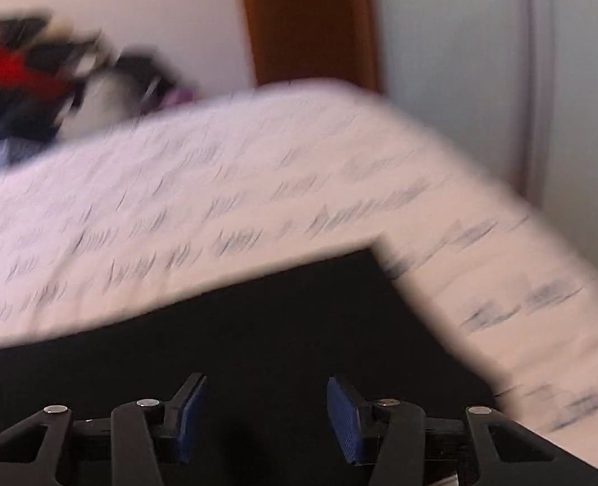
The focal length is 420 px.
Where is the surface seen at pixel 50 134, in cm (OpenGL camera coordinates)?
(-116.6, 55.2, -170.8)

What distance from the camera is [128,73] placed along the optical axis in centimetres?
201.0

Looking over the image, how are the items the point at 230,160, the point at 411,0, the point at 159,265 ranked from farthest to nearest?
1. the point at 411,0
2. the point at 230,160
3. the point at 159,265

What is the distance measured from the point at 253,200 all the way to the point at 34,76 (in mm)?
1927

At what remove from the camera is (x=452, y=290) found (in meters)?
0.212

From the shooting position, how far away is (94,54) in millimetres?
1932

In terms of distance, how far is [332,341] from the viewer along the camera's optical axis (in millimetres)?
183

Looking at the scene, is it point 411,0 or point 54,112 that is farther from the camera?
point 54,112

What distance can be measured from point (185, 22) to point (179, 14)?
2.46 inches

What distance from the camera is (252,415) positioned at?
15.2cm

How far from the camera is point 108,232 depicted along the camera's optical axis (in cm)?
33.4

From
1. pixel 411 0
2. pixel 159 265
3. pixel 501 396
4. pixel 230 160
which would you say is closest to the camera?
pixel 501 396

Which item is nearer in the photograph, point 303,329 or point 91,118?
point 303,329

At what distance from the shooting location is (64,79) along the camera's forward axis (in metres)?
1.771

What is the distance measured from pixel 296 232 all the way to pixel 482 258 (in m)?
0.125

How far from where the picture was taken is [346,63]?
239.0 centimetres

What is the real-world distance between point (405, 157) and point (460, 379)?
0.243 meters

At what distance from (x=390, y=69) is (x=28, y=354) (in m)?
1.401

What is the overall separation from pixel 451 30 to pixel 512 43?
26.1 centimetres

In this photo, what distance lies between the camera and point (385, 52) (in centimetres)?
135.7

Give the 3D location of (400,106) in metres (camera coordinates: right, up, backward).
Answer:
(0.344, 0.466, -1.340)

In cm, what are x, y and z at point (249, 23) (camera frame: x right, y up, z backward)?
(-26.0, 127.4, -217.5)

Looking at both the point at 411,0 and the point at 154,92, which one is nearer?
the point at 411,0
